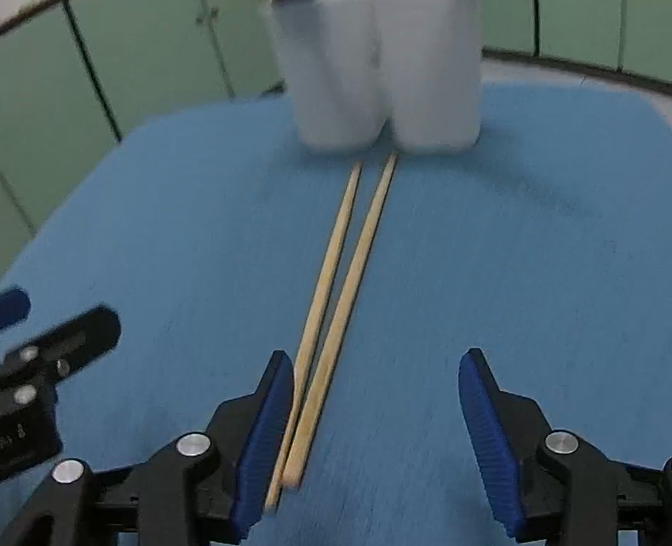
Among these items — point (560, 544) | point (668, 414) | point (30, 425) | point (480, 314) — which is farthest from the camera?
point (480, 314)

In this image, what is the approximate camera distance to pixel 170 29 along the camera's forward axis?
1.29 metres

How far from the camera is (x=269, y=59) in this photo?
5.438ft

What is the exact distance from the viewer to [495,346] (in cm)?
18.2

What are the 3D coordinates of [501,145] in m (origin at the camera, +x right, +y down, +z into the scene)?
(0.119, -0.092, 0.293)

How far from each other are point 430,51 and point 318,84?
0.08 meters

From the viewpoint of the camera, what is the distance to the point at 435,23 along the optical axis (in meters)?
0.23

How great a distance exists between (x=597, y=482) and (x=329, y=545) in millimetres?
109

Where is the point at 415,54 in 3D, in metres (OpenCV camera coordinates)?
(0.049, -0.137, 0.250)

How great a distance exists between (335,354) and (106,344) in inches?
3.90

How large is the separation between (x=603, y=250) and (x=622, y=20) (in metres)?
1.62

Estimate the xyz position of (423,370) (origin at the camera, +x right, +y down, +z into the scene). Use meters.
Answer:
(0.037, 0.042, 0.183)

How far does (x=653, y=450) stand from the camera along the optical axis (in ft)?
0.42

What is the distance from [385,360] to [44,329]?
0.775 ft

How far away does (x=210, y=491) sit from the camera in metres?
0.07

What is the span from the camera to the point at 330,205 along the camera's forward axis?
282mm

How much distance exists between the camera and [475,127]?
0.946 feet

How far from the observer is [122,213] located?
0.34 m

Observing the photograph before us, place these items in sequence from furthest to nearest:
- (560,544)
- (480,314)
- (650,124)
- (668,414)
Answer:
(650,124) → (480,314) → (668,414) → (560,544)

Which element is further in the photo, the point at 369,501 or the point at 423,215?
the point at 423,215

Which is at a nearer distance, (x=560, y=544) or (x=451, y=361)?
(x=560, y=544)

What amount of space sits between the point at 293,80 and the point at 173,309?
0.18 metres

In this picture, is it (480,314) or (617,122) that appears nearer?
(480,314)
